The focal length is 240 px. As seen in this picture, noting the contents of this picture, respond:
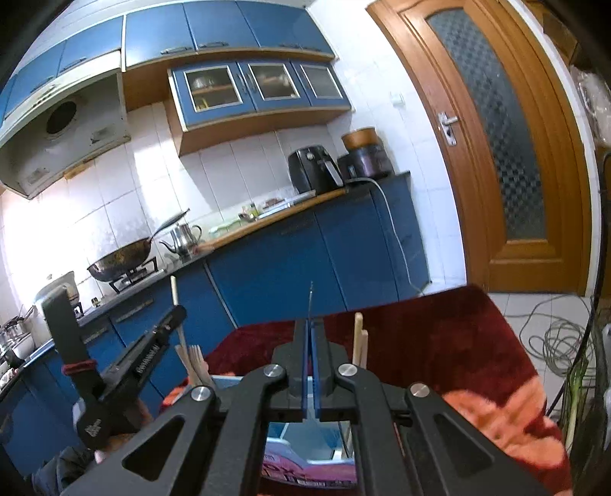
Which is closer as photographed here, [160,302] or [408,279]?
[160,302]

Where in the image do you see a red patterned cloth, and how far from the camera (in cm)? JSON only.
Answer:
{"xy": [439, 343], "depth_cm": 27.2}

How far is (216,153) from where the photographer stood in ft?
3.776

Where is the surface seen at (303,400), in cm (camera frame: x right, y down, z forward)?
(-0.1, 4.5, 6.9)

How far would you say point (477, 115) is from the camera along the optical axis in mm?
712

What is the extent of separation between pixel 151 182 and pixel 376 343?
124.4cm

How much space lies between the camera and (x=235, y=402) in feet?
0.199

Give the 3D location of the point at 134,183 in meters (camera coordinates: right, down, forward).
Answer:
(-0.887, -0.422, 0.918)

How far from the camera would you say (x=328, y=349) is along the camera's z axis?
9.2 centimetres

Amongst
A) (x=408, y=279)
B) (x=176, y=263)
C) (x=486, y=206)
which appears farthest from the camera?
(x=408, y=279)

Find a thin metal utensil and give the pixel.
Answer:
(310, 301)

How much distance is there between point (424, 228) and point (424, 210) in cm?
12.8

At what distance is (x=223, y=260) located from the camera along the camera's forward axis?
73.0 centimetres

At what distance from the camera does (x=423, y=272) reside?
1.435 metres

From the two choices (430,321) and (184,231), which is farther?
(184,231)

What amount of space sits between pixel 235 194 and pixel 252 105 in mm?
508

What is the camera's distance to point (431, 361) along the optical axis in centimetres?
25.2

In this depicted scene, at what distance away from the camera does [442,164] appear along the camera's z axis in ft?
3.511

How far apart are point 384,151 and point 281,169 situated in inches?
25.60
